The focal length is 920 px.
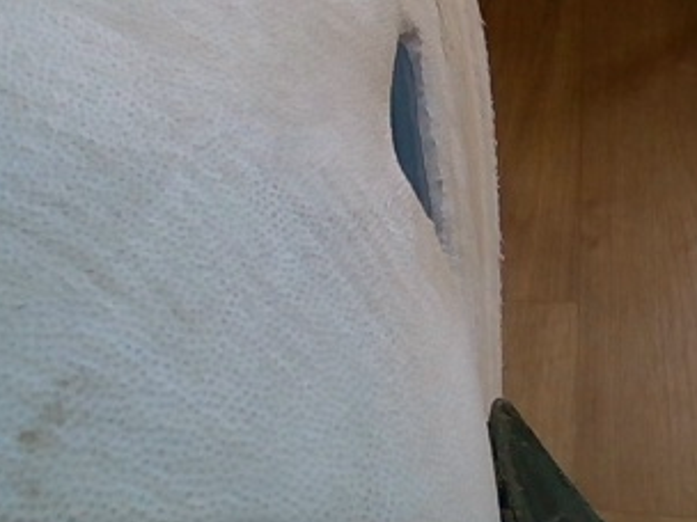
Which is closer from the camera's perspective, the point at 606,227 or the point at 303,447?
the point at 303,447

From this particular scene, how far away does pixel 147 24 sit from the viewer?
0.07 meters

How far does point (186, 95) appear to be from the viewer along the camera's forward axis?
0.06 m

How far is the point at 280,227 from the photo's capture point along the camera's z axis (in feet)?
0.21

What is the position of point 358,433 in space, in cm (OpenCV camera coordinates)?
(0.1, 1.2, 6.3)

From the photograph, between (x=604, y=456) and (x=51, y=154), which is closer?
(x=51, y=154)

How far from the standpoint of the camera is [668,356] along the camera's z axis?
53.1cm

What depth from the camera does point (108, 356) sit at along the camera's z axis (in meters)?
0.06

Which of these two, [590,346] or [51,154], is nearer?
[51,154]

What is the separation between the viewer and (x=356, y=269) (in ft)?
0.22

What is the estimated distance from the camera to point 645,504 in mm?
491

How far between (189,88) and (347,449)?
0.089 ft

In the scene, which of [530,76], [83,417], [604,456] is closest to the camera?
[83,417]

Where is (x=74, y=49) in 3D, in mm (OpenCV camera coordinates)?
(-19, -14, 63)

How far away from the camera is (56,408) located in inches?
2.18

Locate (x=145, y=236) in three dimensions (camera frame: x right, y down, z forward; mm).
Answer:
(-13, -2, 60)

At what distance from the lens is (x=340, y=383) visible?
0.208ft

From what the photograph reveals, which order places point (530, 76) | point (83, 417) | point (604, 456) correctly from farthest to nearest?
point (530, 76)
point (604, 456)
point (83, 417)

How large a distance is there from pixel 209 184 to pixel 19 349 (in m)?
0.02

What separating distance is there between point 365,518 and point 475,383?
23 mm

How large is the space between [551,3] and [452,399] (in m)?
0.68

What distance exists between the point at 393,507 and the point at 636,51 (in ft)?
2.14
